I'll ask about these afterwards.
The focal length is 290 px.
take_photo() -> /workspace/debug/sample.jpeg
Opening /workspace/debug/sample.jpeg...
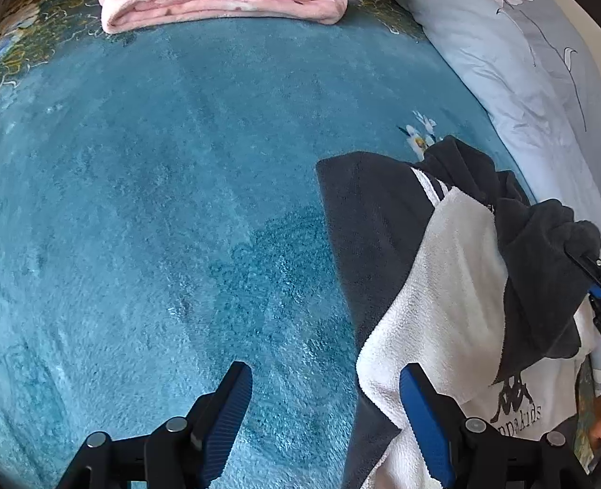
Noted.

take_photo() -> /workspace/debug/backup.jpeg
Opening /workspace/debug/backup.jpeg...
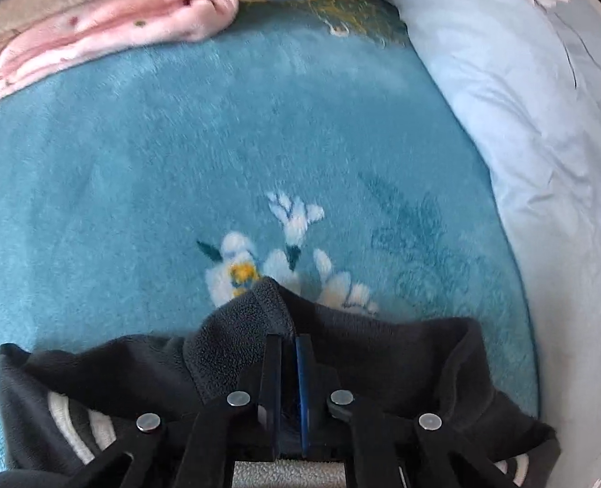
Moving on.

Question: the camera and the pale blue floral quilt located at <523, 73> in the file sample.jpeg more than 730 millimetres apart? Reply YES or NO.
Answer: NO.

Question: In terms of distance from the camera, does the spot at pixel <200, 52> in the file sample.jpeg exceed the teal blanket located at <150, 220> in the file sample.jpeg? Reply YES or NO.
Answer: YES.

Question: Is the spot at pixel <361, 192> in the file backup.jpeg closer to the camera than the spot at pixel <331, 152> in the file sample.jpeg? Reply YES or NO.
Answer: YES.

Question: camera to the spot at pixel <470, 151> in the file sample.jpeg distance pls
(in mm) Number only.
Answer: 275

